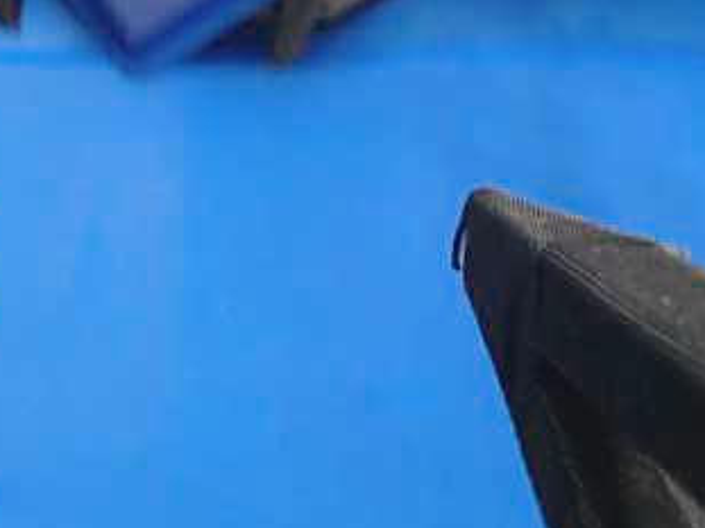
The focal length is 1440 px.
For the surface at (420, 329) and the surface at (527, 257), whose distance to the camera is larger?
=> surface at (420, 329)
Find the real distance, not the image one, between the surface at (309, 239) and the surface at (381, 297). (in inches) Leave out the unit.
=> 1.5
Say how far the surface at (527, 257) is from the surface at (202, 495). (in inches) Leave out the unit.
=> 13.3
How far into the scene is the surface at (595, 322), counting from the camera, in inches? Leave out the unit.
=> 4.9
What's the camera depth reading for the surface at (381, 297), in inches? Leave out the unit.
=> 20.8
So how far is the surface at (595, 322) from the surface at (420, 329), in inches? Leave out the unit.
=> 15.6
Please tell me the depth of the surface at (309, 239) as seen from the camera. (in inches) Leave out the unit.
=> 21.3
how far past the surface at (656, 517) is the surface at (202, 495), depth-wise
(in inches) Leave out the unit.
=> 13.0
